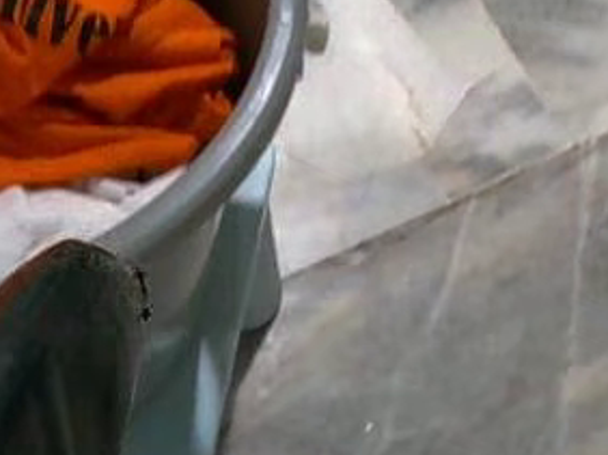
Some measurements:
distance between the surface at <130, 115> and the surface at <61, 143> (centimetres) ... 3.1
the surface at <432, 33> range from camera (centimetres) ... 108.6
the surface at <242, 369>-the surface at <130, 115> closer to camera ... surface at <130, 115>
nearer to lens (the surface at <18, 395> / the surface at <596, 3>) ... surface at <18, 395>
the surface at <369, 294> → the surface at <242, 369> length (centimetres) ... 15.8
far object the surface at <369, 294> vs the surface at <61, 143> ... surface at <369, 294>
